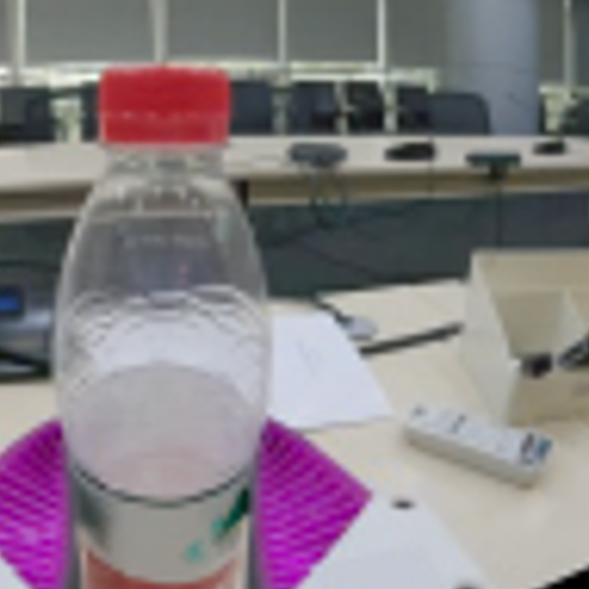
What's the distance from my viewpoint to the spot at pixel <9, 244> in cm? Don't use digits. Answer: one hundred sixty centimetres
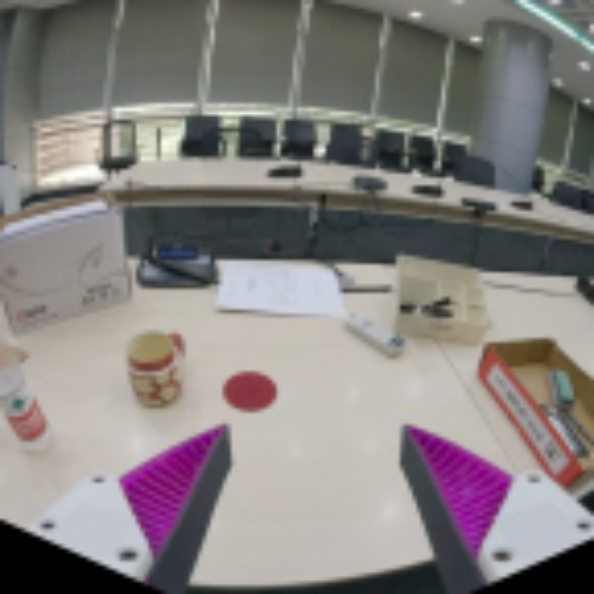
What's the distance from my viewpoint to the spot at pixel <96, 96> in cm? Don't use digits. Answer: three hundred eighty-one centimetres
